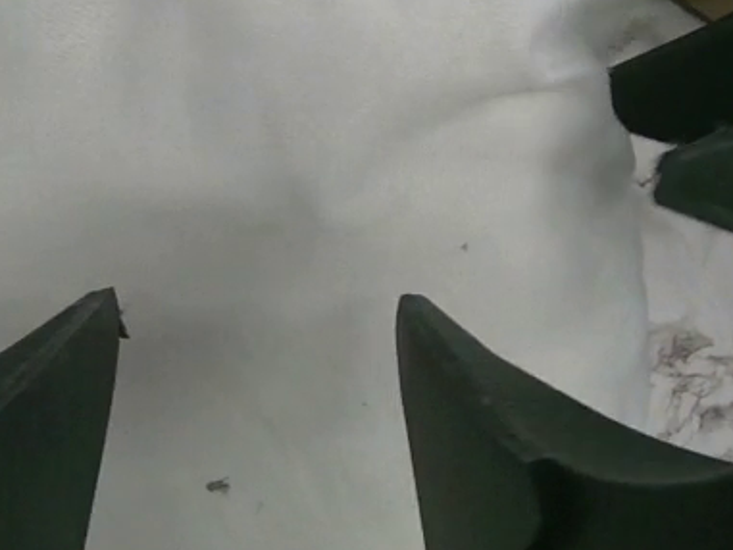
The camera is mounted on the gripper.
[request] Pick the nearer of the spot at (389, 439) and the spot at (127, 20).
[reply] the spot at (127, 20)
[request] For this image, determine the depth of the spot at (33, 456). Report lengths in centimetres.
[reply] 9.5 centimetres
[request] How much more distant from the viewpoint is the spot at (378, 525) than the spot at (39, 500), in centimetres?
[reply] 10.7 centimetres
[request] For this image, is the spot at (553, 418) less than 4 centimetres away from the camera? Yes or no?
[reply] no
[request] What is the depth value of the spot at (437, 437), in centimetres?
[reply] 11.1 centimetres
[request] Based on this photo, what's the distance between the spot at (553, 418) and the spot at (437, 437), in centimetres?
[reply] 2.5 centimetres
